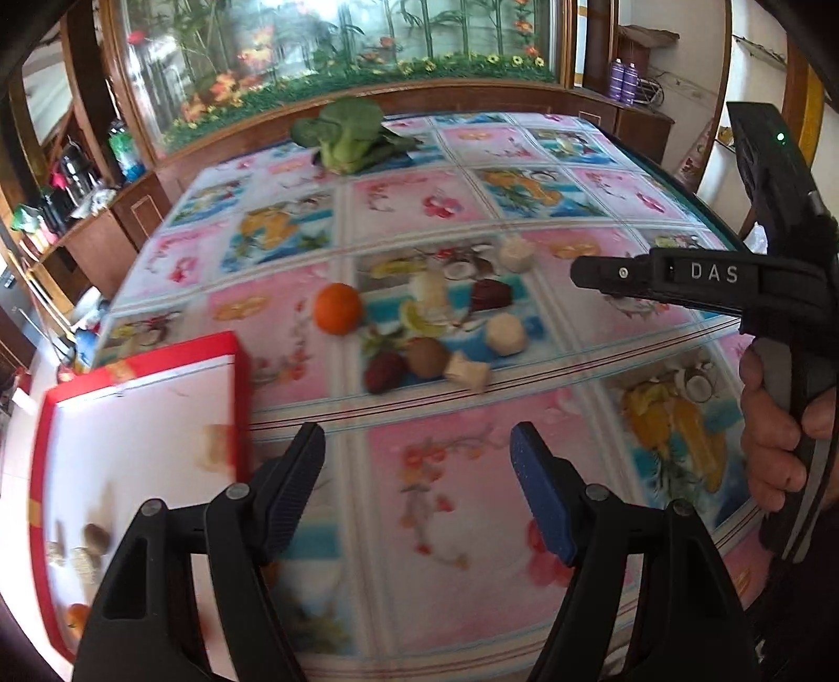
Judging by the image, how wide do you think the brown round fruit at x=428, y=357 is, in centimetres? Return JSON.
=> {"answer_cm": 2.5}
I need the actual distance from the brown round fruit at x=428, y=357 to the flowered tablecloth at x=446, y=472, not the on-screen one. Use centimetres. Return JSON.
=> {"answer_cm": 6.2}
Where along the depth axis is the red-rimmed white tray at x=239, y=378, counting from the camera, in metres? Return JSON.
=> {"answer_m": 0.174}
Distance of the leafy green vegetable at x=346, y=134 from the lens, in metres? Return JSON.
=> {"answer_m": 0.320}
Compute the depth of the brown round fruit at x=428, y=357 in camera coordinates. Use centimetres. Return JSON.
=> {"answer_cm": 17.4}
